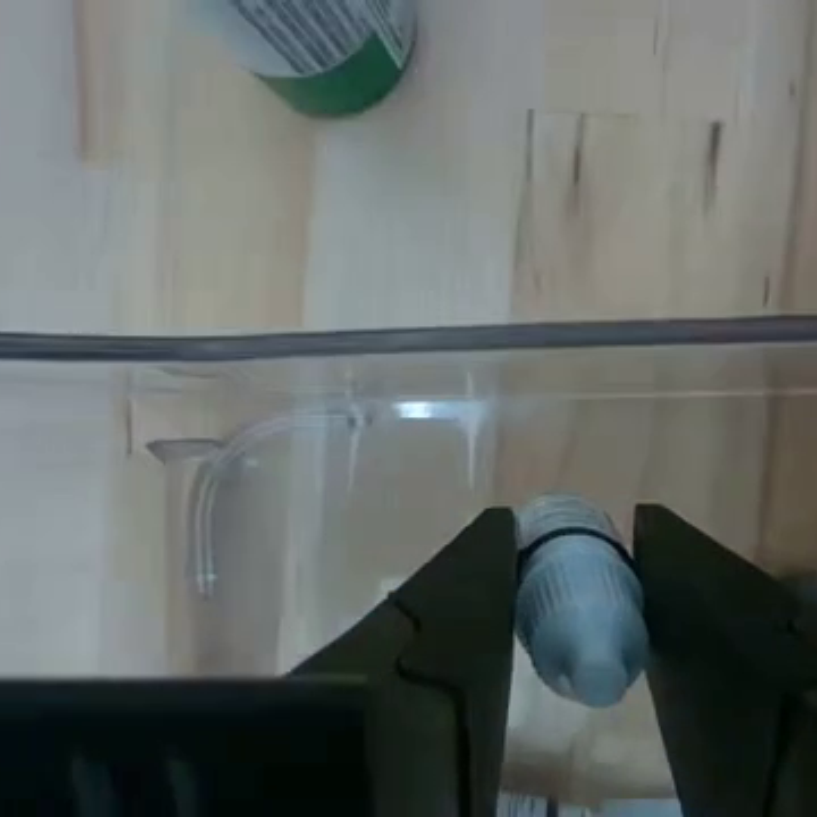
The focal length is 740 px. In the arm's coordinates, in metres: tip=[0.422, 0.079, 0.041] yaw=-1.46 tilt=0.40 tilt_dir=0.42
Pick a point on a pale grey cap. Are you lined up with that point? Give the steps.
Pale grey cap: pixel (577, 625)
Where the gripper would land: (582, 544)
Offset right in the picture ≈ 0.000 m
Offset up in the picture ≈ -0.007 m
Picture right, in the arm's axes = (cos(yaw), sin(yaw)) = (cos(-1.46), sin(-1.46)) = (0.111, -0.994)
Picture up, in the arm's axes = (-sin(yaw), cos(yaw)) = (0.994, 0.111)
Move = offset right · picture right + offset up · picture up = 0.000 · (0.111, -0.994) + (-0.007) · (0.994, 0.111) = (-0.007, -0.001) m
Target = tip + move = (0.422, 0.079) + (-0.007, -0.001) = (0.415, 0.078) m
Length of the move = √((-0.007)² + (-0.001)²) = 0.007 m
Lined up (within 0.02 m)? 0.007 < 0.02, so yes
